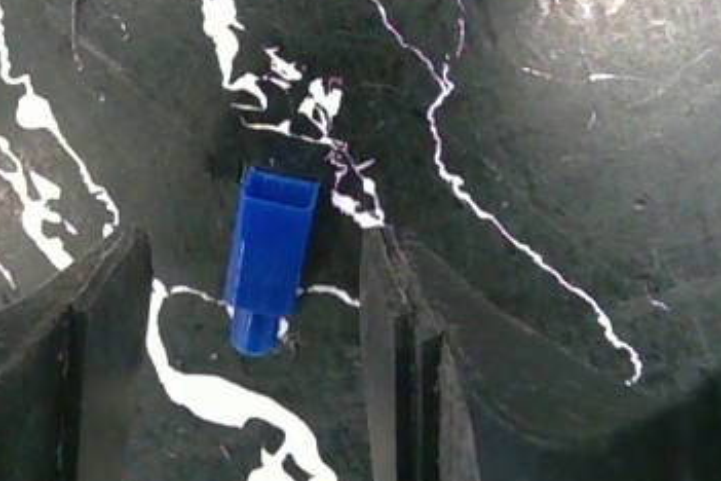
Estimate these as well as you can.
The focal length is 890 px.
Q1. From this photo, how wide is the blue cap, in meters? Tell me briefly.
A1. Approximately 0.014 m.

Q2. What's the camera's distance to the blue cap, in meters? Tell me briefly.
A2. It's roughly 0.157 m from the lens.

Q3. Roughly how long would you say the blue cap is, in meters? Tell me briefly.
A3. Around 0.036 m long.

